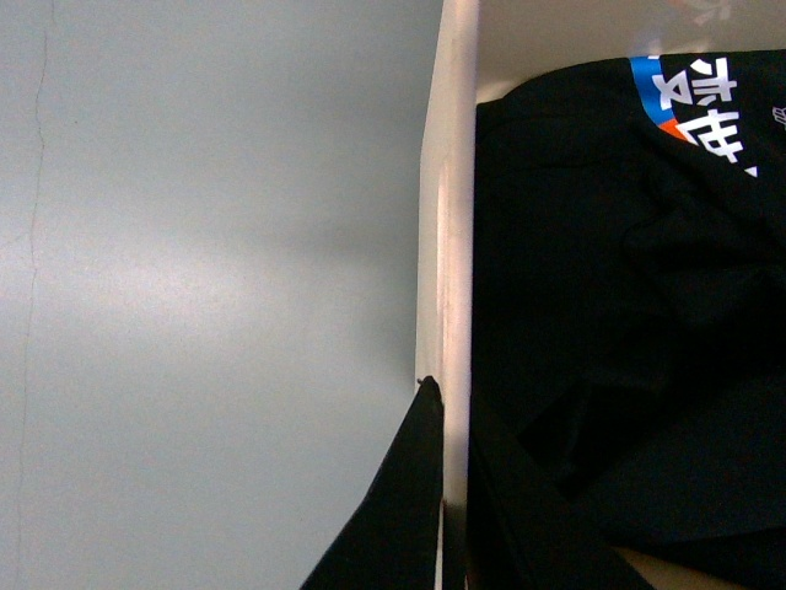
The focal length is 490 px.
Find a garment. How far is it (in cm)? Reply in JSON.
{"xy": [629, 316], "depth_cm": 23.7}
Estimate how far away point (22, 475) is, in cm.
30.0
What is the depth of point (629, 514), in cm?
20.4
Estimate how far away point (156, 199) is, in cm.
28.3
